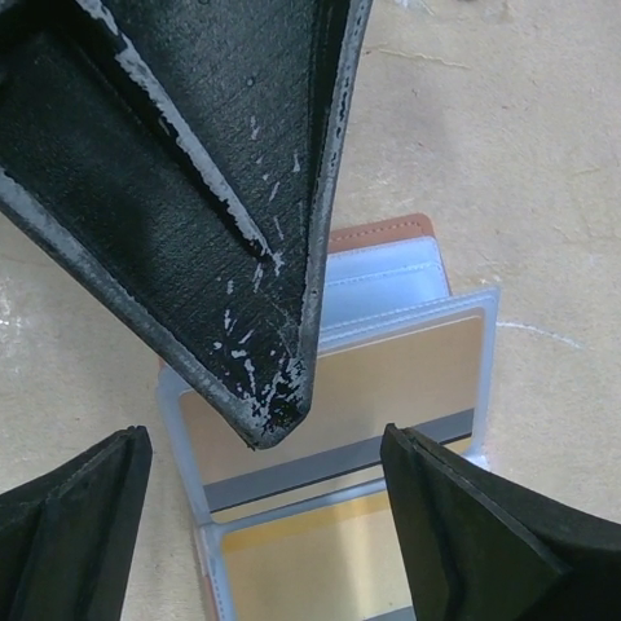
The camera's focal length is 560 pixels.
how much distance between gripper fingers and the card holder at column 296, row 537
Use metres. 0.044 m
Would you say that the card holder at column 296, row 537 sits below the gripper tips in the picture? yes
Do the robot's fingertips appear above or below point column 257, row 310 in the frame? below
